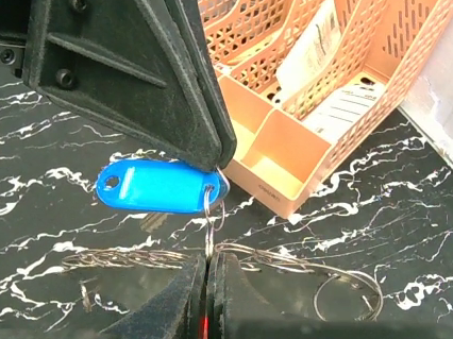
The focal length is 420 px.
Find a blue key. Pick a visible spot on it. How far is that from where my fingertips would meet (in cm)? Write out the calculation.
Where the fingertips would meet: at (209, 260), depth: about 14.9 cm
Blue key: at (157, 185), depth: about 16.5 cm
Ahead = object depth - fingertip depth = 16.5 - 14.9 = 1.6 cm
Right of the fingertips: about -2.1 cm
Down from the fingertips: about -2.8 cm
Total distance = sqrt(ahead^2 + right^2 + down^2) = sqrt(1.6^2 + (-2.1)^2 + (-2.8)^2) = 3.8 cm
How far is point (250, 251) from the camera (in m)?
0.47
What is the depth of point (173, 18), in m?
0.16
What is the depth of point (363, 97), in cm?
59.3
